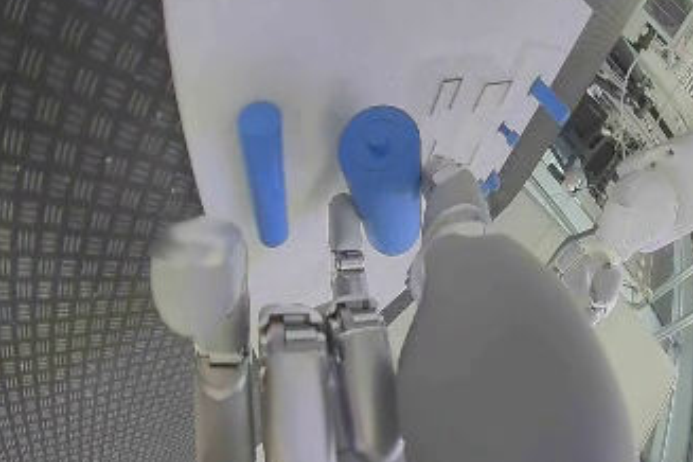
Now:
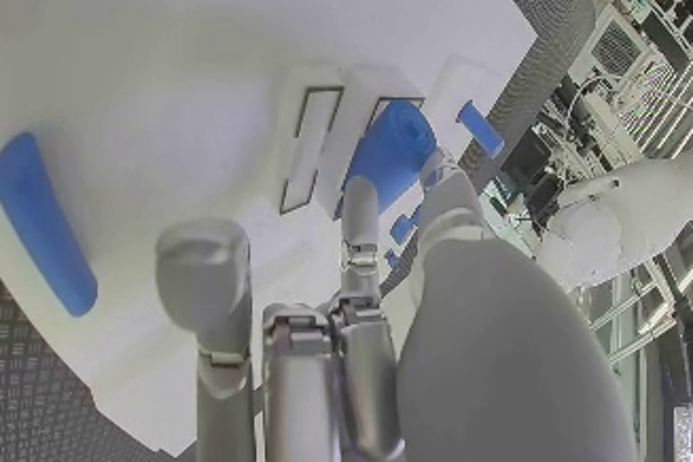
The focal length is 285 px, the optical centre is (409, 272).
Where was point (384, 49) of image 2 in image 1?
[482, 44]
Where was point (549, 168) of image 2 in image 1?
[606, 130]
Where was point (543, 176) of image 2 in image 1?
[600, 140]
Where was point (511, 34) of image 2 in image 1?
[569, 13]
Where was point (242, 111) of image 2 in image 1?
[393, 95]
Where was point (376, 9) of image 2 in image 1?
[478, 16]
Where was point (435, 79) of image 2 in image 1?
[513, 61]
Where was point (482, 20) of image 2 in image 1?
[548, 9]
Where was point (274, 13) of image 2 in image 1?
[419, 26]
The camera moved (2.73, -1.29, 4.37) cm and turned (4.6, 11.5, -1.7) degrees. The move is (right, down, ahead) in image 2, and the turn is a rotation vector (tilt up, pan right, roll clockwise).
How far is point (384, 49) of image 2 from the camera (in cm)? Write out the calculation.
Same point in image 1: (482, 44)
Lens distortion: too large to triangulate
Depth by eye: about 11.8 cm
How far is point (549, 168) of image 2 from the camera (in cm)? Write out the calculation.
Same point in image 1: (606, 130)
Lens distortion: too large to triangulate
Depth by eye: about 161.0 cm
